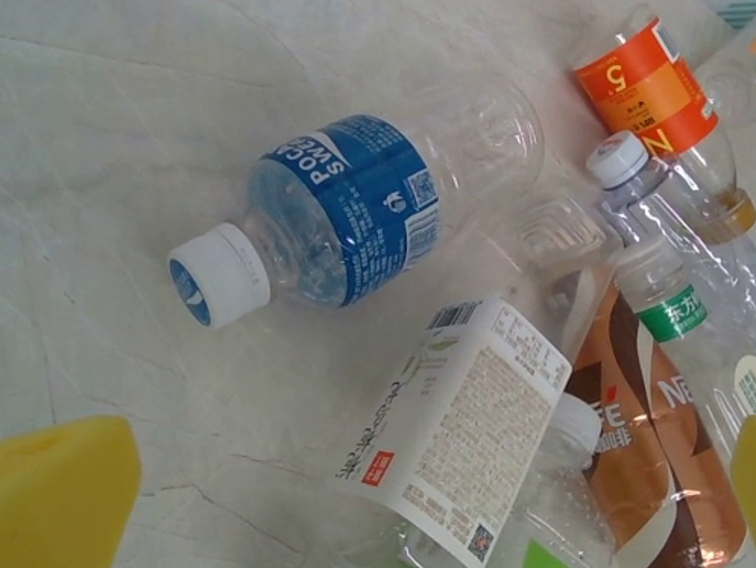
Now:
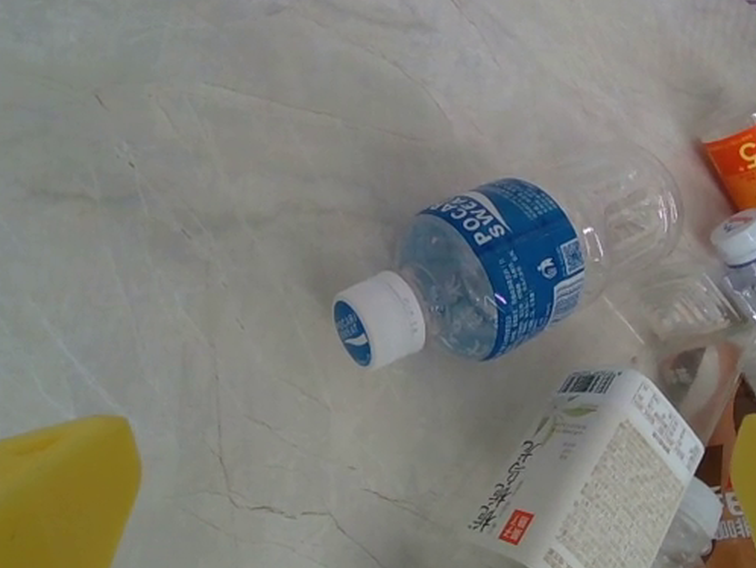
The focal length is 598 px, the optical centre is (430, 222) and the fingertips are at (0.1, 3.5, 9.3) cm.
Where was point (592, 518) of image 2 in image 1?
[453, 448]
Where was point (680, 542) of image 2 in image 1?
[559, 460]
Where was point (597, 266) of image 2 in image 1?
[452, 196]
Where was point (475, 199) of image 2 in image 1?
[314, 138]
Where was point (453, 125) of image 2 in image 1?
[305, 68]
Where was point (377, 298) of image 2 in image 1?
[210, 251]
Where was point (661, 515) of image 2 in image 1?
[527, 436]
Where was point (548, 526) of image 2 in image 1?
[408, 462]
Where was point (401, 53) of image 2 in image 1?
out of view
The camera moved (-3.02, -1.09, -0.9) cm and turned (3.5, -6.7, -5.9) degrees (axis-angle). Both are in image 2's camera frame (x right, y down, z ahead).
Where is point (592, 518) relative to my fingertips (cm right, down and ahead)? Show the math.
Match in image 1: (453, 448)
Lens distortion: small
With the camera's turn undone = (453, 448) rotated by (-3.5, 6.7, 5.9) degrees = (499, 498)
Shift in x = 499 − 592 = -93 px
Pixels from centre = 499 − 430 = 69 px
Depth = (focal length × move right − pixels from centre × move ahead) ÷ shift = (598 × (-3.02) − 69 × (-0.9)) ÷ (-93) = (-1805.96 − (-62.1)) ÷ (-93) = -1743.86 ÷ (-93) = 18.8 cm
Right of the camera = (x − centre x) × depth ÷ focal length = (592 − 430) × 18.8 ÷ 598 = 5.1 cm
Down from the camera = (y − centre y) × depth ÷ focal length = (518 − 222) × 18.8 ÷ 598 = 9.3 cm
From the fingertips = (right, down, depth) − fingertips = (5.1, 9.3, 18.8) − (0.1, 3.5, 9.3) = (5.0, 5.8, 9.5) cm
Is that point where the fingertips would close? no
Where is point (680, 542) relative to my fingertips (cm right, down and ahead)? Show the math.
Match in image 1: (559, 460)
Lens distortion: small
With the camera's turn undone = (559, 460) rotated by (-3.5, 6.7, 5.9) degrees = (610, 528)
Shift in x = 610 − 680 = -70 px
Pixels from centre = 610 − 430 = 180 px
Depth = (focal length × move right − pixels from centre × move ahead) ÷ shift = (598 × (-3.02) − 180 × (-0.9)) ÷ (-70) = (-1805.96 − (-162)) ÷ (-70) = -1643.96 ÷ (-70) = 23.5 cm
Right of the camera ≈ 10.0 cm
Down from the camera ≈ 12.7 cm
From the fingertips = (right, down, depth) − fingertips = (10.0, 12.7, 23.5) − (0.1, 3.5, 9.3) = (9.9, 9.2, 14.2) cm
Is that point where the fingertips would close? no
